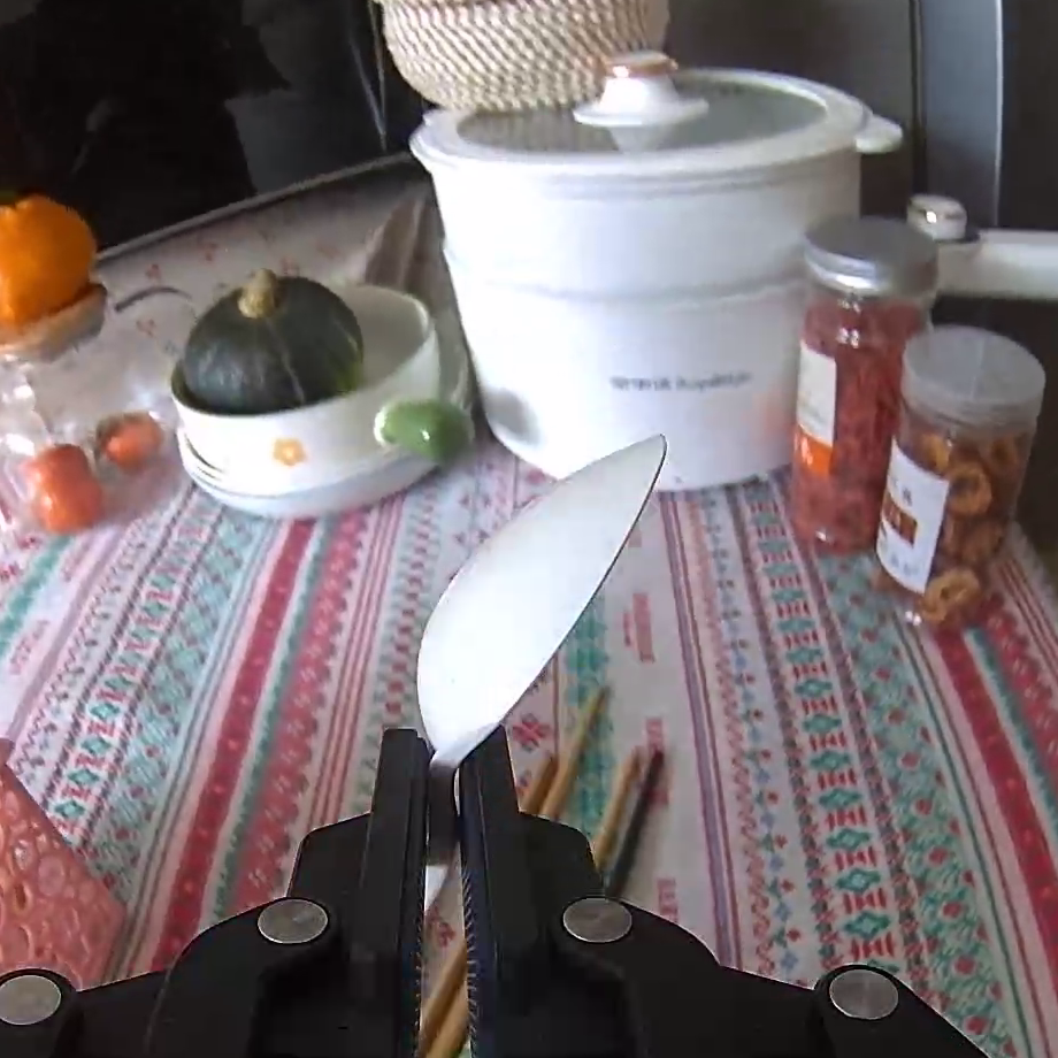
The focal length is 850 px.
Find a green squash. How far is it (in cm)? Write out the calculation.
Pixel: (282, 340)
Edges: (186, 342), (361, 342)
Size in the image = 361 - 186 = 175 px
Real size ~ 9.8 cm
Distance = focal length * real size / size in the image = 850 * 9.8 / 175 = 47.6 cm
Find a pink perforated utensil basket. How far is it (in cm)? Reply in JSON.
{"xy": [8, 896], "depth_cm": 22.6}
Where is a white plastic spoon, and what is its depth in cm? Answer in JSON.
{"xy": [519, 596], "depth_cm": 11.6}
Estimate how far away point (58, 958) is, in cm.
24.5
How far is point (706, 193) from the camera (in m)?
0.319
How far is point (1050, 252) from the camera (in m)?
0.371
